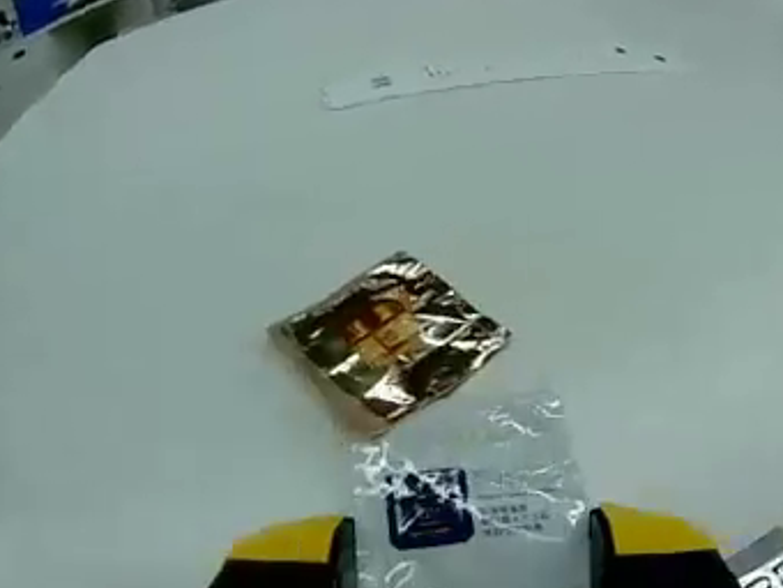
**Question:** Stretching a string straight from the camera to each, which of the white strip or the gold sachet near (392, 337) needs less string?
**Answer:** the gold sachet

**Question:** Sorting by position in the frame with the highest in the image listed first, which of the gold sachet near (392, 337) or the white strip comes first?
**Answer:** the white strip

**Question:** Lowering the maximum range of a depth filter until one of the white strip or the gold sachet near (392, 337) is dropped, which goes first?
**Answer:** the white strip

